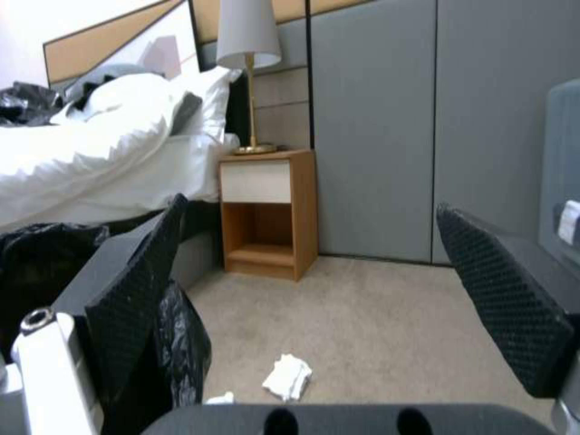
Depth estimate for the tissue near <287, 376>, please. In m, please. Number only.
0.748
What distance separates the spot at pixel <332, 164> from the camera? In m, please. Number only.
1.456
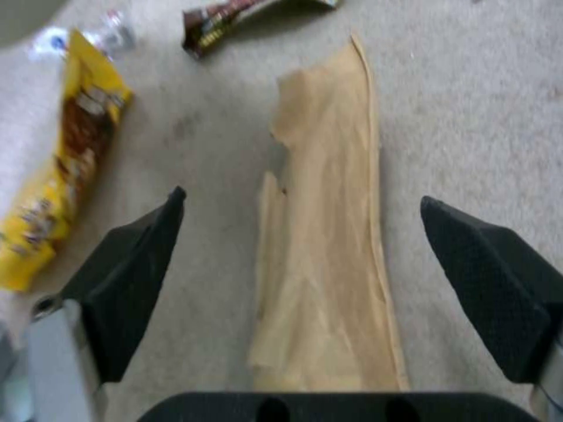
Depth estimate for the darker wrapper near <234, 18>, please. In m, please. Number only.
0.297
What distance separates the spot at pixel <114, 52> from the camera? In m, please. Number only.
0.341
